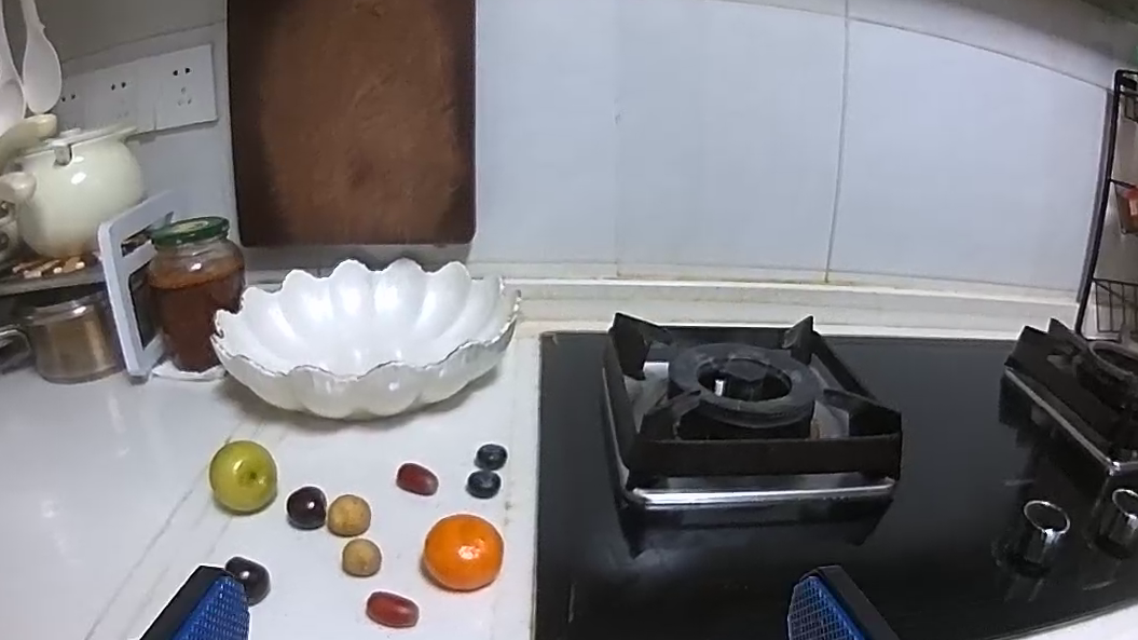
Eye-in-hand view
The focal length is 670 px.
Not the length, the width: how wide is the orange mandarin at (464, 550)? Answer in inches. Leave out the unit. 1.8
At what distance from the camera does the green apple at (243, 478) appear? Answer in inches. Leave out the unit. 15.9
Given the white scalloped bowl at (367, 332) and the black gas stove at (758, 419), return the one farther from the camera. white scalloped bowl
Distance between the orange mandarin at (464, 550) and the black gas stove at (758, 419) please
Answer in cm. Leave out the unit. 22.7
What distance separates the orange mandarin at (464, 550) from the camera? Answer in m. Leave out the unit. 0.351
